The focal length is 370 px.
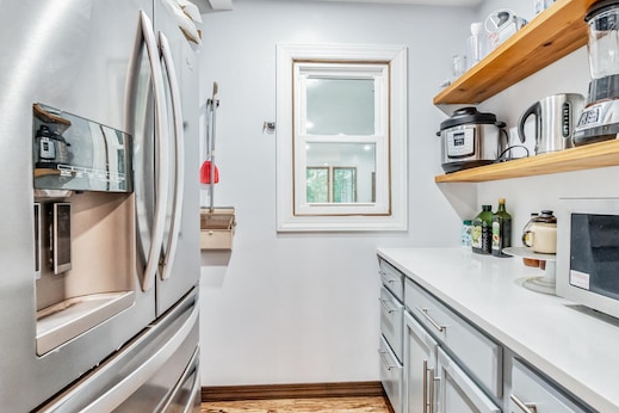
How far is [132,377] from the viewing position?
81cm

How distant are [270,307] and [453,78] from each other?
1.78 metres

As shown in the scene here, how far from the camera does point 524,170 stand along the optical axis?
148cm

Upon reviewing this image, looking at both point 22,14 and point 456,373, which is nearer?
point 22,14

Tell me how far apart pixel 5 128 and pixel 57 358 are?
373 mm

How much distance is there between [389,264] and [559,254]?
3.37 feet

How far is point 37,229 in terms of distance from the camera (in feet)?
2.08

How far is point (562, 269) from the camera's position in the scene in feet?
3.34

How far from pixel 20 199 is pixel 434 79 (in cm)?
222

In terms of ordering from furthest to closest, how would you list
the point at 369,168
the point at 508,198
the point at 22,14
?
the point at 369,168
the point at 508,198
the point at 22,14

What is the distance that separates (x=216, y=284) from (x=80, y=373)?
60.7 inches

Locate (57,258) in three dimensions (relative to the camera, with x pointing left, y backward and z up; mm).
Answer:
(470, -695, -97)

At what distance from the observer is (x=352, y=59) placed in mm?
2217

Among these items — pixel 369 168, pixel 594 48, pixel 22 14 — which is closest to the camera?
pixel 22 14

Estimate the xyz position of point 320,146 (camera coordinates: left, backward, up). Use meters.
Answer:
(-0.07, -2.31, 0.38)

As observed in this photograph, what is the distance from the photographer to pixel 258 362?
2209 mm

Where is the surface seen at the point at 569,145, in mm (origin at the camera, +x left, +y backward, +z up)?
(-927, -1280, 219)

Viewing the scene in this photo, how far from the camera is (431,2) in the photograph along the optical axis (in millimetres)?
2200

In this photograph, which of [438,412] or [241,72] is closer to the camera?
[438,412]

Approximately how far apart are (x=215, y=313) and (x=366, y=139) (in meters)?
1.41

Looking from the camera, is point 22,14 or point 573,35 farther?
point 573,35

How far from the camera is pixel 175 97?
96cm

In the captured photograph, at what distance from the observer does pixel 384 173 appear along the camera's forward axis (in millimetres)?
2283
